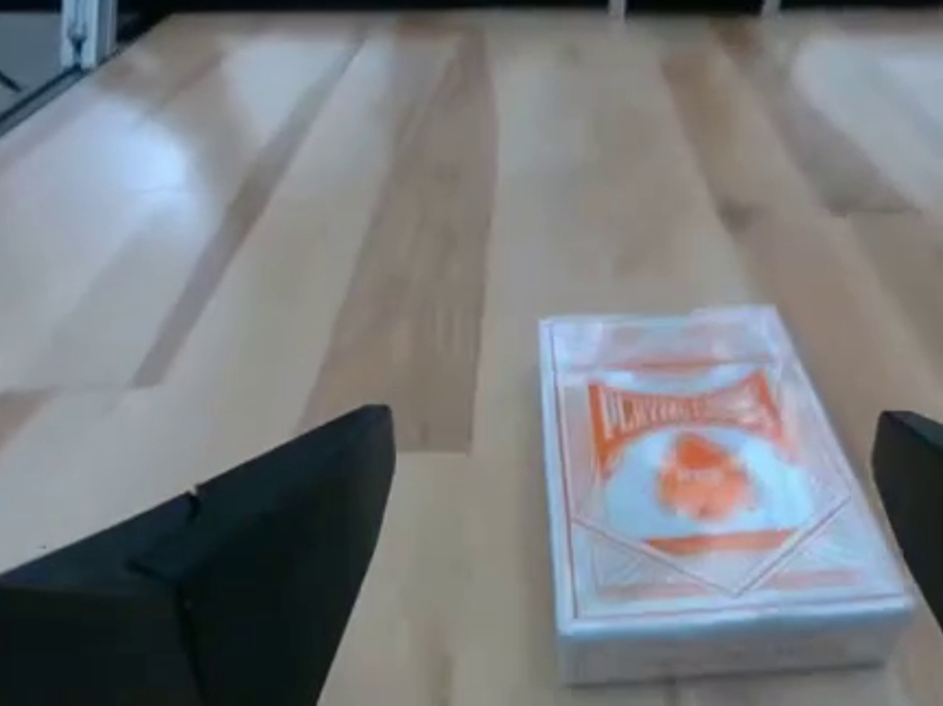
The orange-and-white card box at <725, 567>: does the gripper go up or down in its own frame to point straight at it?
Down

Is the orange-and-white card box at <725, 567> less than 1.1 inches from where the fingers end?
No

